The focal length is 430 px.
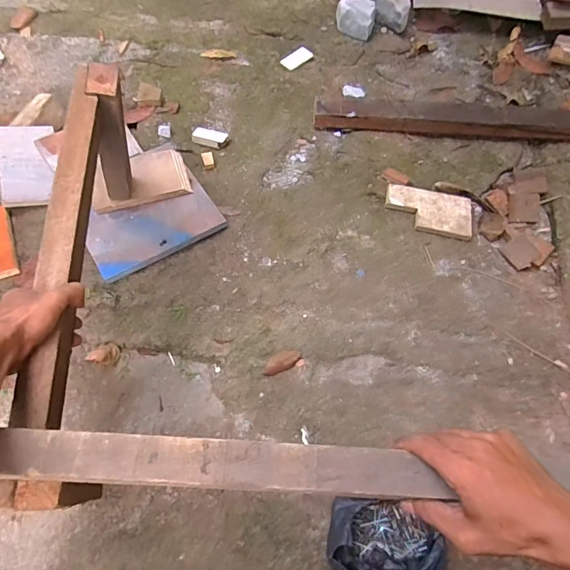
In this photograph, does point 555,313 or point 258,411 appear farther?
point 555,313

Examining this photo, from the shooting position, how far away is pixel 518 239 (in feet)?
2.89

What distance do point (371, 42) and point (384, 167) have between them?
1.363 ft

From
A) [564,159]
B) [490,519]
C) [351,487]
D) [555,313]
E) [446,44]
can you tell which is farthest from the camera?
[446,44]

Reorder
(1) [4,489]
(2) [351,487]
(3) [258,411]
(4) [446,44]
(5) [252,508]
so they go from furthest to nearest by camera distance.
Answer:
(4) [446,44]
(3) [258,411]
(5) [252,508]
(1) [4,489]
(2) [351,487]

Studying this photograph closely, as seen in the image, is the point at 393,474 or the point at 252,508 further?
the point at 252,508

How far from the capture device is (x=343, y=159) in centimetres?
95.8

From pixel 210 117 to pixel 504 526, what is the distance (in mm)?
946

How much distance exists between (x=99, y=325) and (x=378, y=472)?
1.815 ft

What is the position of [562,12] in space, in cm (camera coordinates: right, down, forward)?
(65.7, -64.6, 104.0)

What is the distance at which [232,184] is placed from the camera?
0.91 m

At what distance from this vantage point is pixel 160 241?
809mm

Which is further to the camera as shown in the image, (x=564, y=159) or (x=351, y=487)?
(x=564, y=159)

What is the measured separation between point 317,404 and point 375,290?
23.9cm

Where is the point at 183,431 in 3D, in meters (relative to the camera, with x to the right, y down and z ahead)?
(-0.164, 0.237, 0.695)

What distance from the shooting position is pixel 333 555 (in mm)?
571

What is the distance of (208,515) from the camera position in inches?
24.94

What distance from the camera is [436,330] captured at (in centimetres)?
77.9

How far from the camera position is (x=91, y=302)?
76.4 cm

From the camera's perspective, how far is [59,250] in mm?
503

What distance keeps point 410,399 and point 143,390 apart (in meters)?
0.45

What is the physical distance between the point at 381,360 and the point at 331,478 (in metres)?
0.40

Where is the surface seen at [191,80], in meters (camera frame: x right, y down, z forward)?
(-0.225, -0.492, 1.044)
